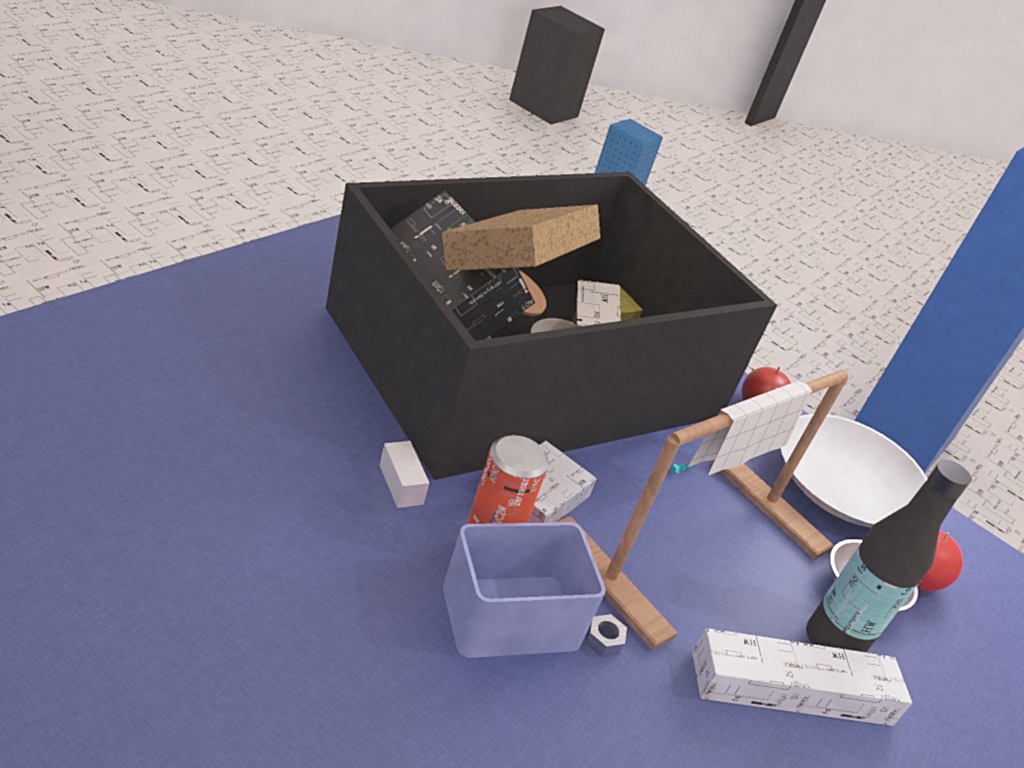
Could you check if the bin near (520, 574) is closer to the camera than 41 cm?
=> nope
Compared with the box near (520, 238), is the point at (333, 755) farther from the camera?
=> nope
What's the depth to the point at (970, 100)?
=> approximately 403.2 cm
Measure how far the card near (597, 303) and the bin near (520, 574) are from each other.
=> approximately 43.2 cm
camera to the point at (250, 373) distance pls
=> approximately 107.1 cm
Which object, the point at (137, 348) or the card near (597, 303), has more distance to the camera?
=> the card near (597, 303)
